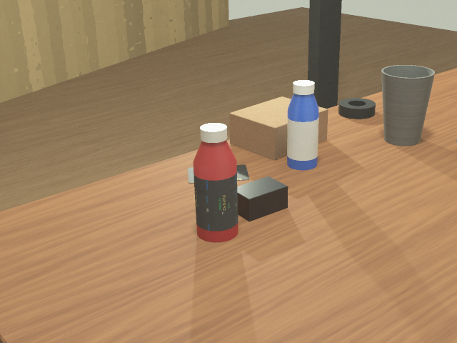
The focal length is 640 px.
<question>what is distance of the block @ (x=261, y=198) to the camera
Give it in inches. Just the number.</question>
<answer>30.9</answer>
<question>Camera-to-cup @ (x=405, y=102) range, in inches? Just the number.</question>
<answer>37.9</answer>
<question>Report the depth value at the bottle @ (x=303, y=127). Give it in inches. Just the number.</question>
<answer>35.4</answer>
